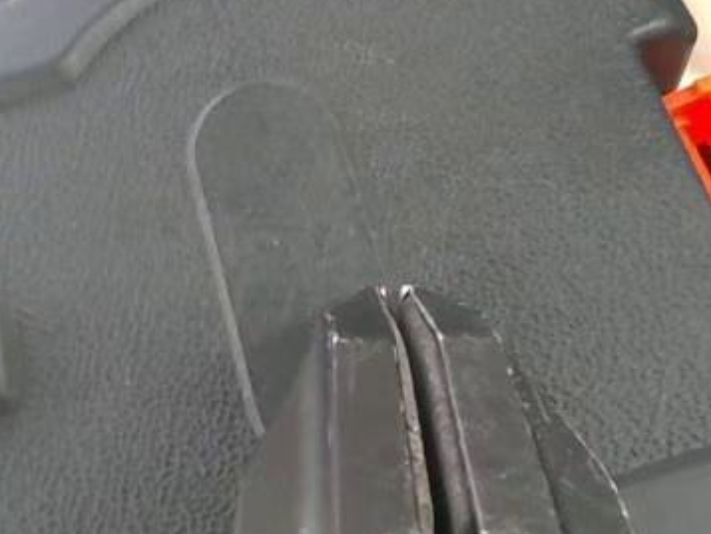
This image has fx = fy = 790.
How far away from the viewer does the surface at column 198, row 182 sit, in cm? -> ~11.3 centimeters
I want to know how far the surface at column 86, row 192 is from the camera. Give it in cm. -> ~11.3 centimeters
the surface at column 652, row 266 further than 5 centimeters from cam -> yes
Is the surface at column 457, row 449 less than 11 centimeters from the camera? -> yes
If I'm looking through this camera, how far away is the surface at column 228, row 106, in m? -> ~0.118 meters
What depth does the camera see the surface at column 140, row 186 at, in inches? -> ~4.5 inches
